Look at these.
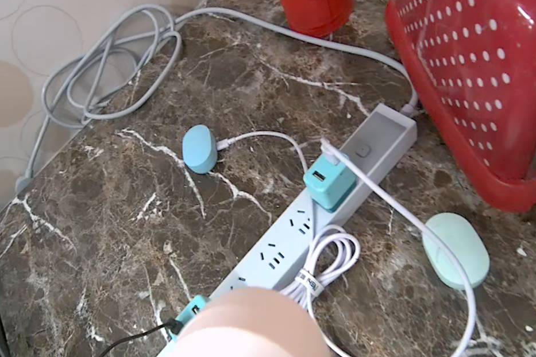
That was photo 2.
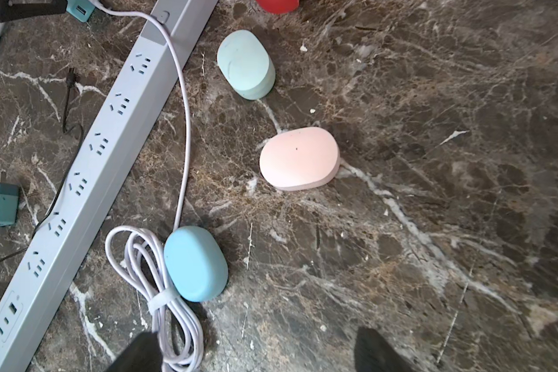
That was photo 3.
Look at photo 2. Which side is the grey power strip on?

right

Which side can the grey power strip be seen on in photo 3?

left

